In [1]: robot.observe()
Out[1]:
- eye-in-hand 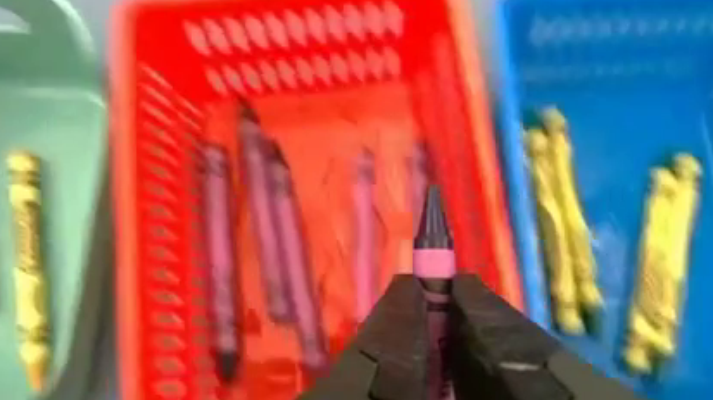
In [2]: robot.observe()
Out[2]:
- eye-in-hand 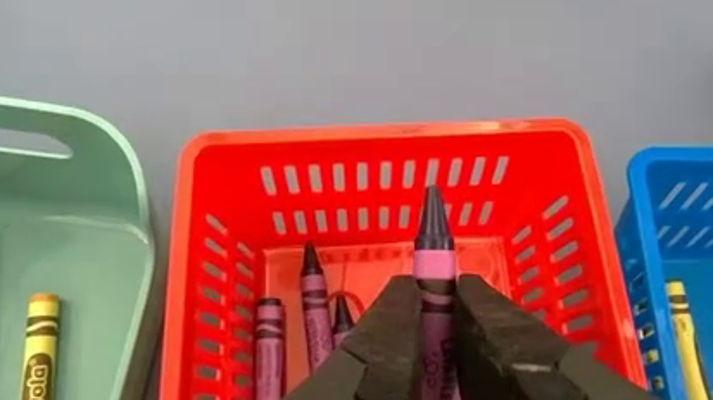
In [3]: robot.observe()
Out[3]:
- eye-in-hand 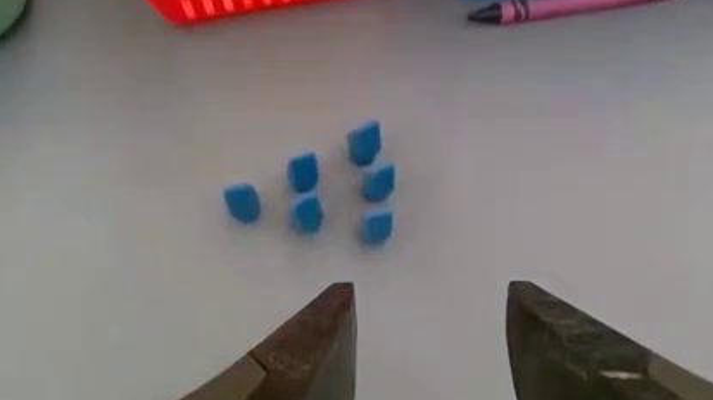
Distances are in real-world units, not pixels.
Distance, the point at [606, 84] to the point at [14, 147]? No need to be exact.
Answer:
Straight line: 22 centimetres.
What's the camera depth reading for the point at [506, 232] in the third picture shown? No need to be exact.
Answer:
Roughly 20 centimetres from the viewpoint.
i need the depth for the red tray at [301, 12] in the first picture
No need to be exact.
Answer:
20 centimetres.
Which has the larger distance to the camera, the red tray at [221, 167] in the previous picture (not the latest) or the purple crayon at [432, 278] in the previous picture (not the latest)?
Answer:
The red tray is deeper.
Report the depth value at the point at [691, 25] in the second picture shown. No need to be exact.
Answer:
Looks like 24 centimetres.
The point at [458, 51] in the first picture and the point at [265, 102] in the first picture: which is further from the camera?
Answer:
The point at [265, 102] in the first picture, it's more distant.
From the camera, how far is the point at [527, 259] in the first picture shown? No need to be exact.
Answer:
16 centimetres from the camera.
